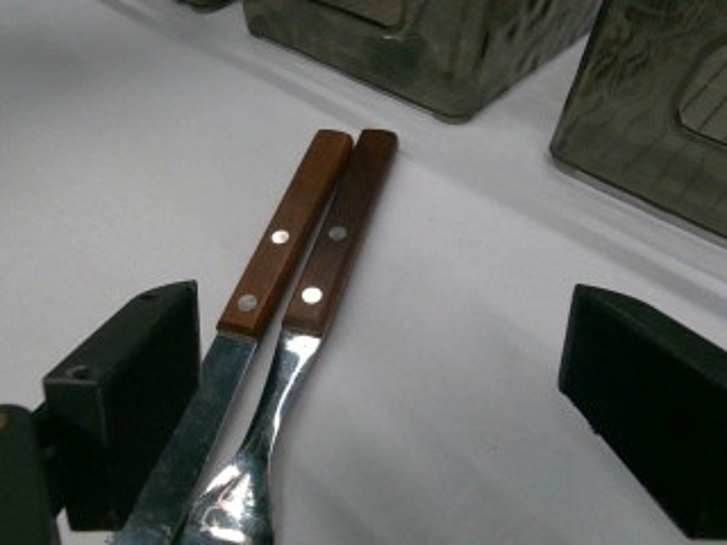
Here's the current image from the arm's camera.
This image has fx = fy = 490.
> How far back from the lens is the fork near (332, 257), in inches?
roughly 6.2 inches
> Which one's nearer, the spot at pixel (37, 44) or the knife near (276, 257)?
the knife near (276, 257)
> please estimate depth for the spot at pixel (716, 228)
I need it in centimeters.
roughly 17.4 centimeters
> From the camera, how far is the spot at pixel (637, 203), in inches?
roughly 7.4 inches
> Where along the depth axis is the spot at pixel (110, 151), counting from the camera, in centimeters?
roughly 21.0 centimeters
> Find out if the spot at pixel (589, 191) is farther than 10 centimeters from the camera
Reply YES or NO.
YES
